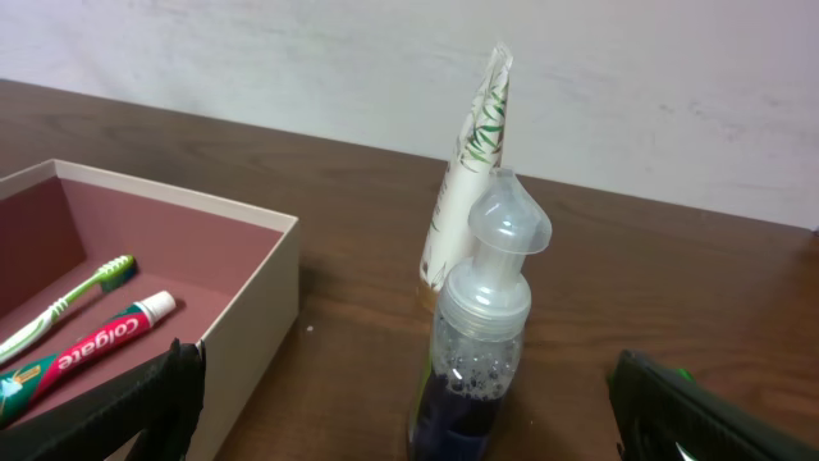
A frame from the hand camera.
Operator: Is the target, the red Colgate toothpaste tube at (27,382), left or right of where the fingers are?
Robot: Left.
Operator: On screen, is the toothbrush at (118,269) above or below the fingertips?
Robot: Above.
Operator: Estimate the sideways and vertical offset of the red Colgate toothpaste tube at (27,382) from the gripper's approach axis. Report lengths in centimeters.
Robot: 21.2 centimeters to the left, then 10.2 centimeters down.
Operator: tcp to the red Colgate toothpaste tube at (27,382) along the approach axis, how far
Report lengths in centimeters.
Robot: 10.0 centimeters.
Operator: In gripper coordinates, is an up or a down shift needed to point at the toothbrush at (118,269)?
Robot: Down.
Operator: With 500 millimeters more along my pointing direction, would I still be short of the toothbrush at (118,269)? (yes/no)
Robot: No.
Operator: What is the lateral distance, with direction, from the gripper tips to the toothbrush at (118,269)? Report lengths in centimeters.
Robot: 21.4 centimeters to the left.
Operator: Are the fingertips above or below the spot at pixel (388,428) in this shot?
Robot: Above.
